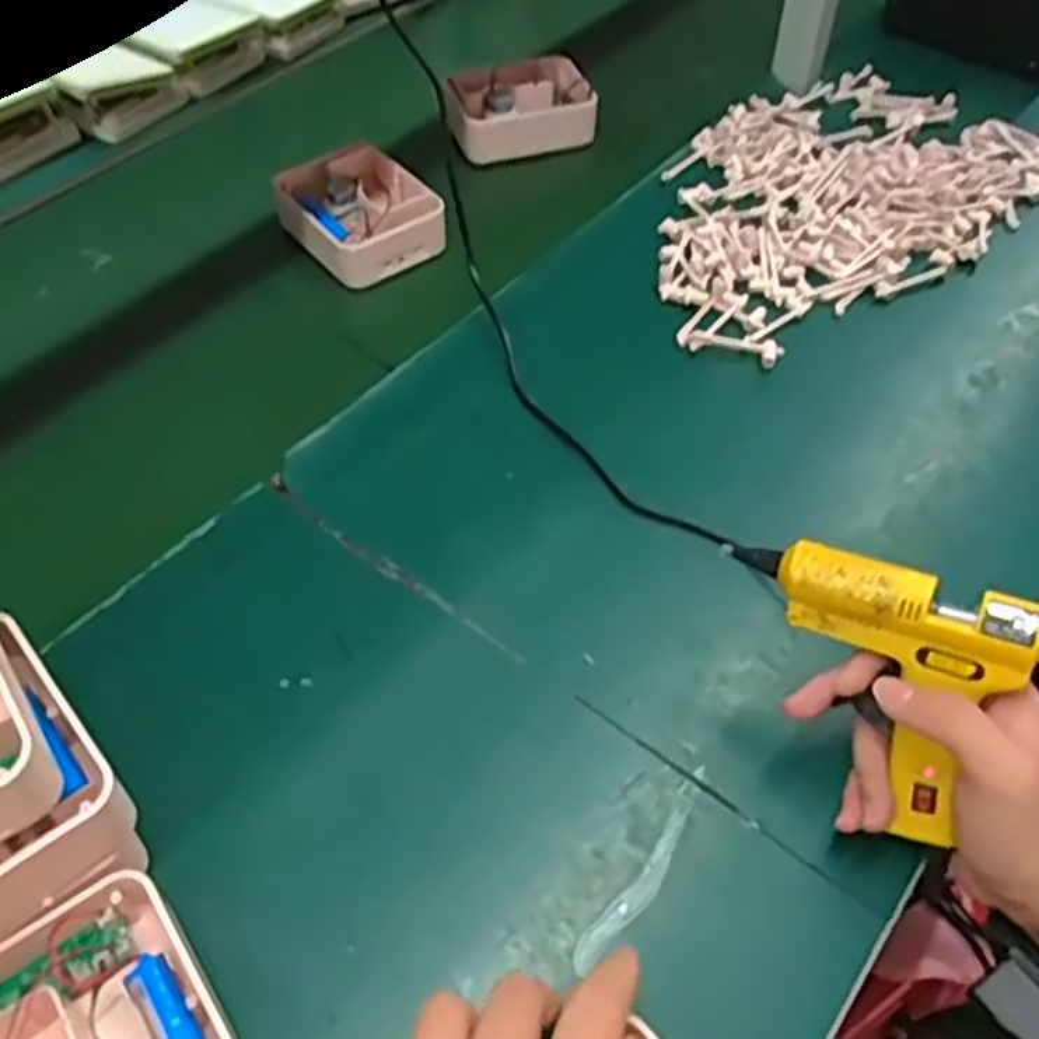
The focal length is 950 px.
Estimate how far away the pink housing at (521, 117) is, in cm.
88.5
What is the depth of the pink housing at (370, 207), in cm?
78.4
